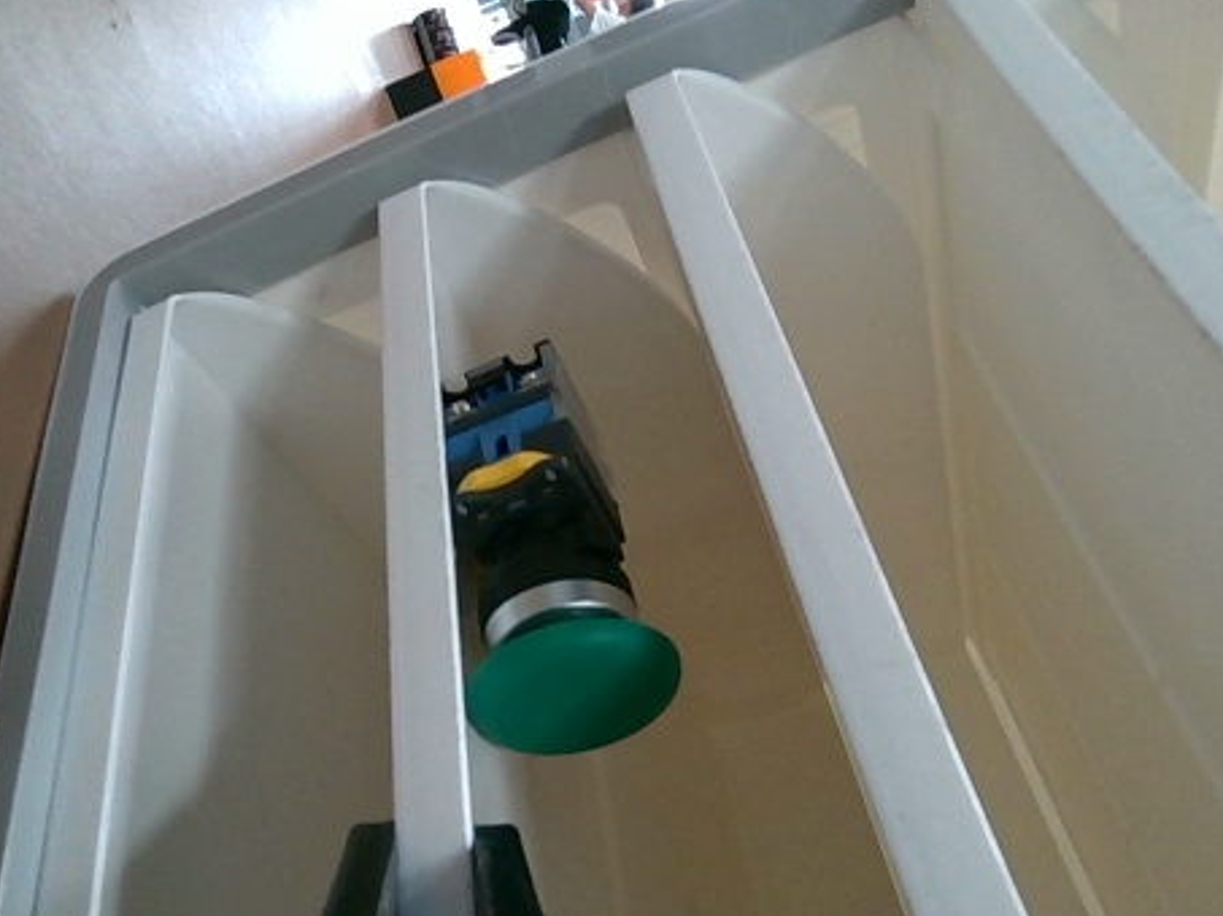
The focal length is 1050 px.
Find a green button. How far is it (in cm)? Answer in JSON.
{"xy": [581, 682], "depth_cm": 17.5}
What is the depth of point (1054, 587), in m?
0.28
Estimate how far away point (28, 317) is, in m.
0.24
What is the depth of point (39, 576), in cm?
20.7
